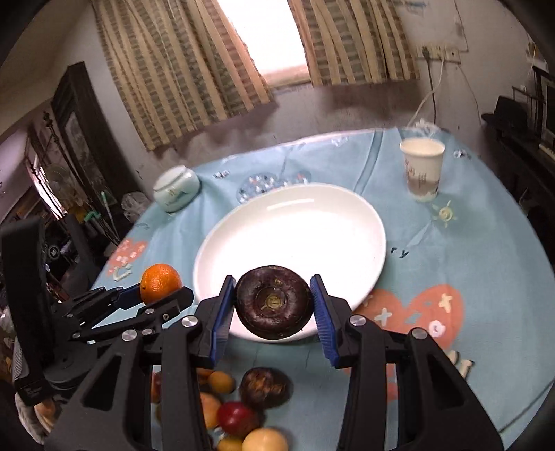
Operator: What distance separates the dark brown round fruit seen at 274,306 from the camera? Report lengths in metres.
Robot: roughly 0.104 metres
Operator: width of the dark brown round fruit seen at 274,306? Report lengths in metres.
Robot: roughly 0.040 metres
